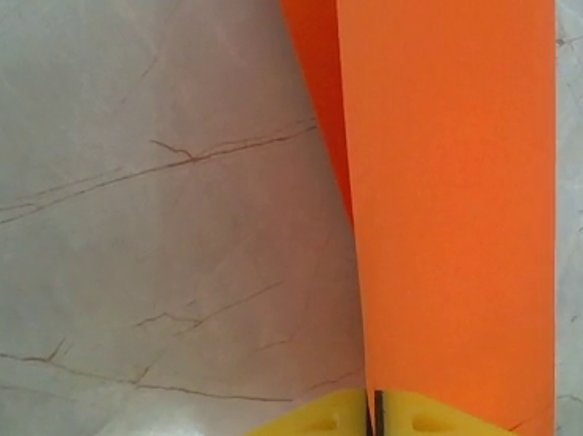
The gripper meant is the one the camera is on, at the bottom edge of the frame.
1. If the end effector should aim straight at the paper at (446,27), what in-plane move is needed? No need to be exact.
0.02 m right; 0.05 m up
